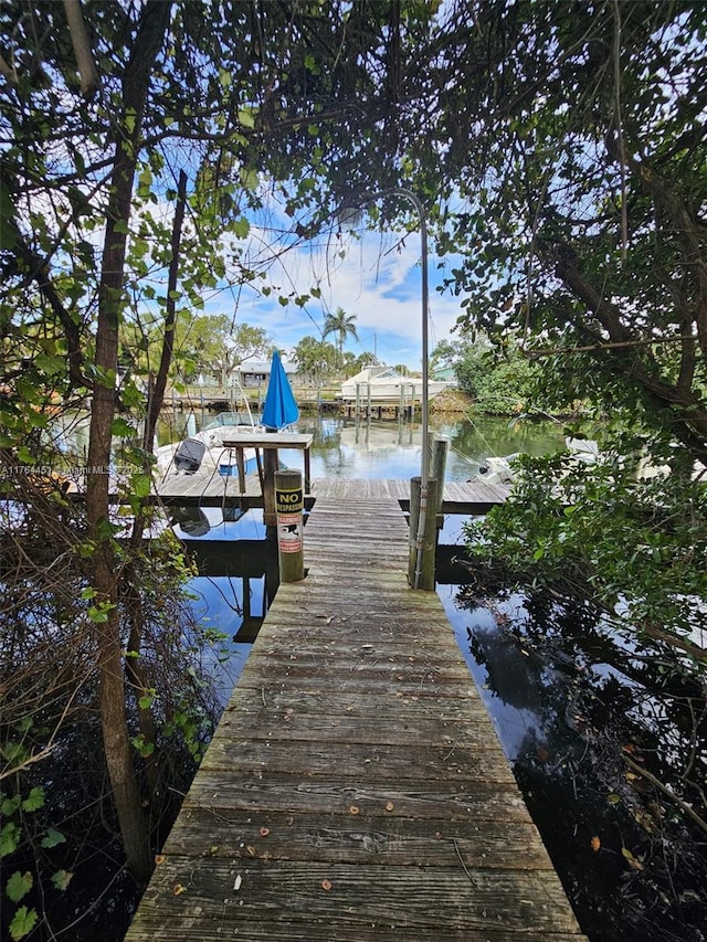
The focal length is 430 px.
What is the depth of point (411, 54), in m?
2.423
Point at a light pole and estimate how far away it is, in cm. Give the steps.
Pixel: (424, 369)
Edges: (404, 187), (418, 588)
Size in the image = √((418 - 404)² + (588 - 187)²) = 401 px
Actual size ≈ 365.6 cm
Distance = focal length × actual size / size in the image = 430 × 365.6 / 401 = 392.0 cm
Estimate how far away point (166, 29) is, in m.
2.192
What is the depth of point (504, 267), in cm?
329.5
